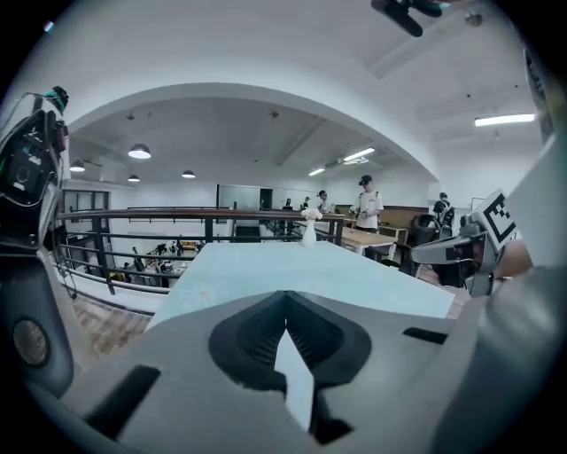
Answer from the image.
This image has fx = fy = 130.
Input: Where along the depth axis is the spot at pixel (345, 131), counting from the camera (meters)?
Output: 3.265
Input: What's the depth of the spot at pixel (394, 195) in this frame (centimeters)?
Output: 370.0
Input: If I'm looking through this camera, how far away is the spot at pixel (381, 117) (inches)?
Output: 51.3
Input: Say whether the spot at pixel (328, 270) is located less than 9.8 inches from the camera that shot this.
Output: Nope
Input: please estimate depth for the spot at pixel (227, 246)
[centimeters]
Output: 87.7
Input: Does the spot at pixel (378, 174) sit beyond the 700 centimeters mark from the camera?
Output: Nope
